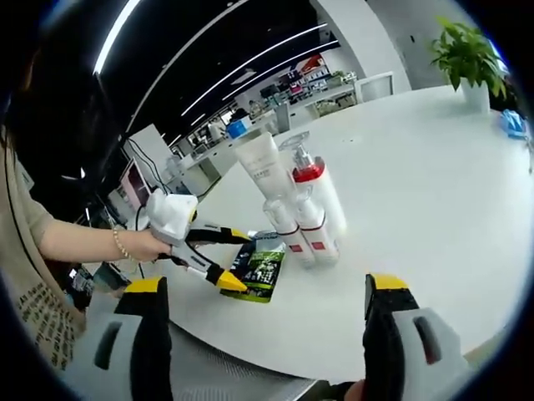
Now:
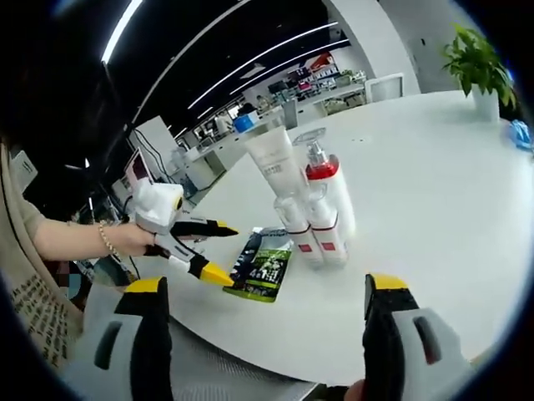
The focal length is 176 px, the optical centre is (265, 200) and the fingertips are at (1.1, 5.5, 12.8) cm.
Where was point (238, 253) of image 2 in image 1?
[233, 257]
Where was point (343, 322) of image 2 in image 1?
[337, 319]
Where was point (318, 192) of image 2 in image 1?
[304, 193]
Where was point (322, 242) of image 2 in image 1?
[312, 242]
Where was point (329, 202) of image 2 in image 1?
[315, 202]
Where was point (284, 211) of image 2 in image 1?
[273, 214]
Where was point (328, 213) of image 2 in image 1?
[315, 213]
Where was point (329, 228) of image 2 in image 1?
[317, 227]
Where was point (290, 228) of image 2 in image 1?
[280, 229]
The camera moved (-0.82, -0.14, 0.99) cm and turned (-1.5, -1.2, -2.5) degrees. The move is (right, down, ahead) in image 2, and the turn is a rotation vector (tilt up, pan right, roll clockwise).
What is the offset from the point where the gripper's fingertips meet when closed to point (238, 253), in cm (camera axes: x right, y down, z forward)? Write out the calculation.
In image 1: (233, 257)
Lens distortion: small
With the camera's turn undone = (233, 257) rotated by (1.5, 1.2, 2.5) degrees = (235, 250)
Disparity in x = 235 - 238 = -3 px, too small to triangulate
Estimated depth ≈ 34.9 cm
Right of the camera ≈ -5.6 cm
Down from the camera ≈ 11.0 cm
Offset = (right, down, depth) - fingertips = (-5.6, 11.0, 34.9) - (1.1, 5.5, 12.8) = (-6.7, 5.5, 22.1) cm
Between the fingers? no
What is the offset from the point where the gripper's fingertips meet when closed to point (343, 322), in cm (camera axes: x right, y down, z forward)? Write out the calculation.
In image 1: (337, 319)
Lens distortion: too large to triangulate
Estimated depth ≈ 14.9 cm
Right of the camera ≈ 8.8 cm
Down from the camera ≈ 13.8 cm
Offset = (right, down, depth) - fingertips = (8.8, 13.8, 14.9) - (1.1, 5.5, 12.8) = (7.7, 8.3, 2.1) cm
Between the fingers? no
